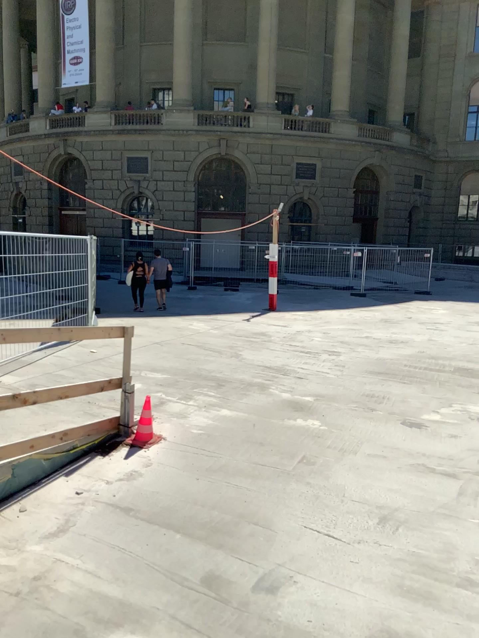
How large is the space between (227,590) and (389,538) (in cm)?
128

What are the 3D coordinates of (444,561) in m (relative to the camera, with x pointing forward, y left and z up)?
(3.56, -1.37, -1.64)

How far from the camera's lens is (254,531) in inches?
152

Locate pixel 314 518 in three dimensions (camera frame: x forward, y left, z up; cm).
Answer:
(403, -56, -153)

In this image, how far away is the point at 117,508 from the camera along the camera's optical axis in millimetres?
4188

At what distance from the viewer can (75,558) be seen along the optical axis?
357cm

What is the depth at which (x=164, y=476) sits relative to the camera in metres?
4.65

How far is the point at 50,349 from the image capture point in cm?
445

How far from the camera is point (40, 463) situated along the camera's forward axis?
4566 millimetres

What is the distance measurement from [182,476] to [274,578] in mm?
1500

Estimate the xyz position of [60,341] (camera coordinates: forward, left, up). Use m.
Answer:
(4.54, 1.55, -0.21)

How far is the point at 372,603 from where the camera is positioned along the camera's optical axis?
3.15 meters

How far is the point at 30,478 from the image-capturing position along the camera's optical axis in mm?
4480

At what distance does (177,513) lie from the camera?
160 inches
